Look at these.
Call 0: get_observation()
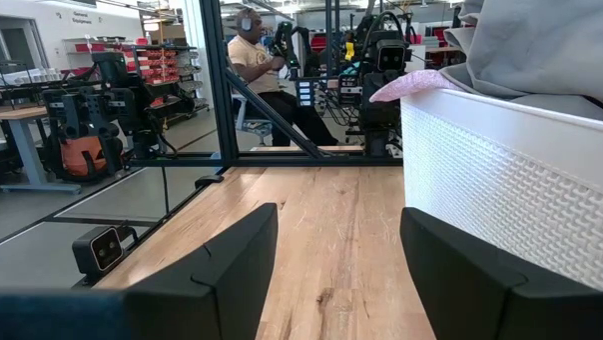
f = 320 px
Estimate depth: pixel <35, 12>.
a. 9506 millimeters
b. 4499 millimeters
b
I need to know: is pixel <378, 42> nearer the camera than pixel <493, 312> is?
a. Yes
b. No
b
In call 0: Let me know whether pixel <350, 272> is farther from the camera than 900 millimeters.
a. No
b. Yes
a
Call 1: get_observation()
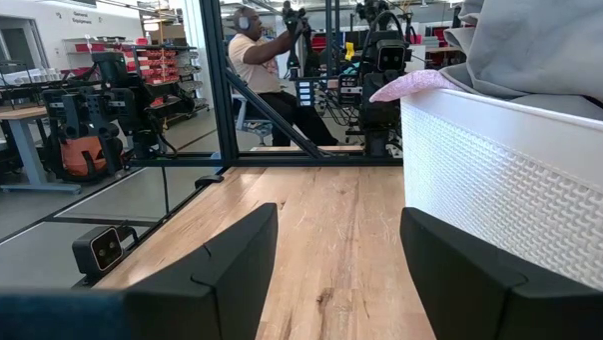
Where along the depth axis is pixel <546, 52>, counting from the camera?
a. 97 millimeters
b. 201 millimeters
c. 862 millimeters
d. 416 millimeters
b
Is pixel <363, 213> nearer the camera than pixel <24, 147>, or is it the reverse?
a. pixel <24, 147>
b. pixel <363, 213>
b
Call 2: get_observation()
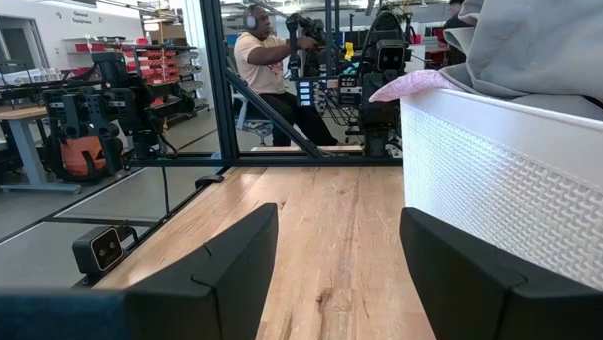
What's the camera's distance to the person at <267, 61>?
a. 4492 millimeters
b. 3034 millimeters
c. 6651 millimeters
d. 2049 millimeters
d
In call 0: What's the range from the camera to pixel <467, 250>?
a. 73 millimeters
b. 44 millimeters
a
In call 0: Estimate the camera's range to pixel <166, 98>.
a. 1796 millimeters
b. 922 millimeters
b
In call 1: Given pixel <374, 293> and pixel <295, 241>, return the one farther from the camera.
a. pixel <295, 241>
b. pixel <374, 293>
a
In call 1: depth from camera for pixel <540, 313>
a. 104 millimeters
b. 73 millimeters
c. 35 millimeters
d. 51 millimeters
d
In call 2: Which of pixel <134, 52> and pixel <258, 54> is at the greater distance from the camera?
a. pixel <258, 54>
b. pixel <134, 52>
b
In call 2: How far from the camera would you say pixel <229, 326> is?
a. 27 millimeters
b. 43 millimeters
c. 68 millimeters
c
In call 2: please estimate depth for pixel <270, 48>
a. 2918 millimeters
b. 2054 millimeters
b
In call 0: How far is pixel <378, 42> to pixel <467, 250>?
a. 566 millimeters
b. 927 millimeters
a
